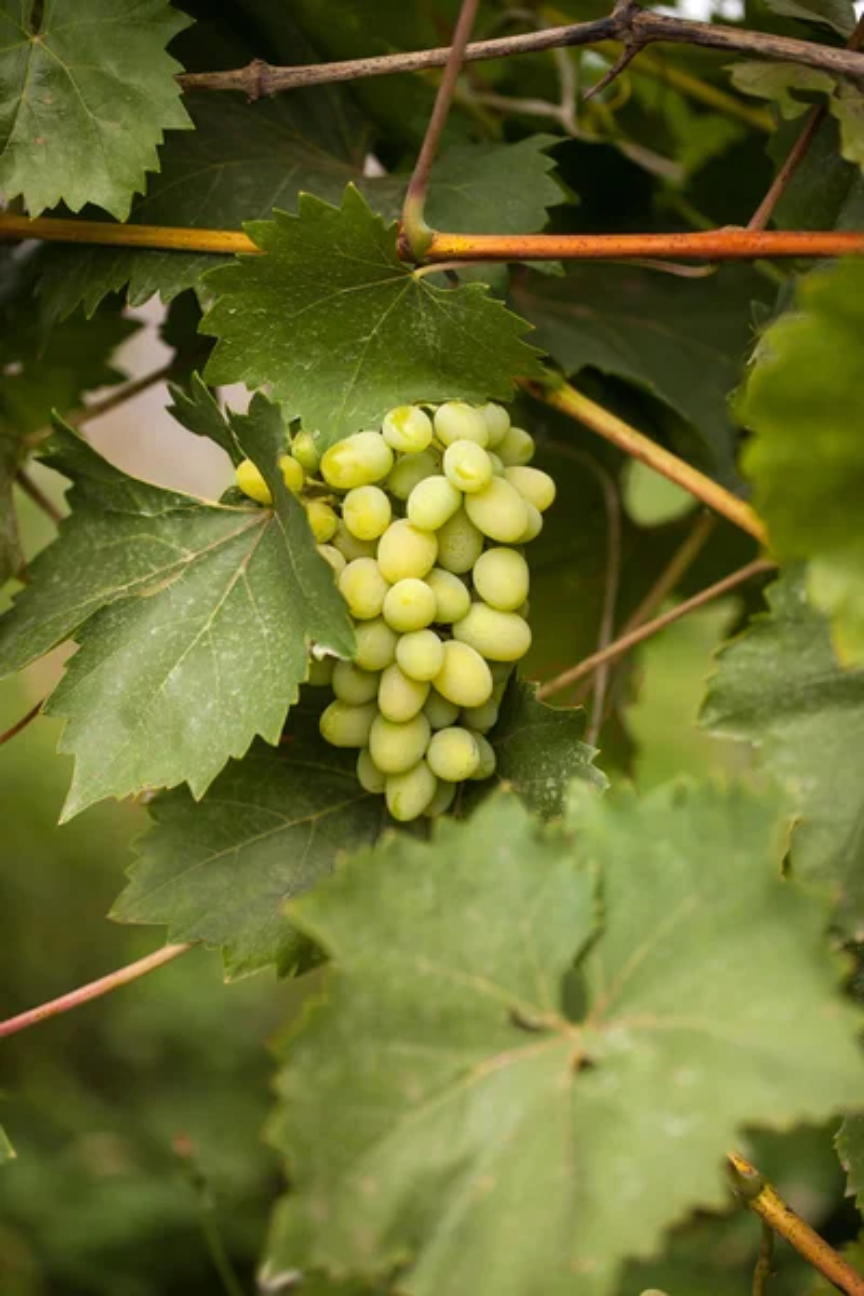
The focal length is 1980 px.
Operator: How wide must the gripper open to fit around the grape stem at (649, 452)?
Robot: around 0.8 cm
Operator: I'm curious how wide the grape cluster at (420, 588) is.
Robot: around 9.7 cm
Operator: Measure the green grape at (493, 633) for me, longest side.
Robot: around 2.4 cm
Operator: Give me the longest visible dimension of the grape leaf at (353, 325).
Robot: around 10.9 cm
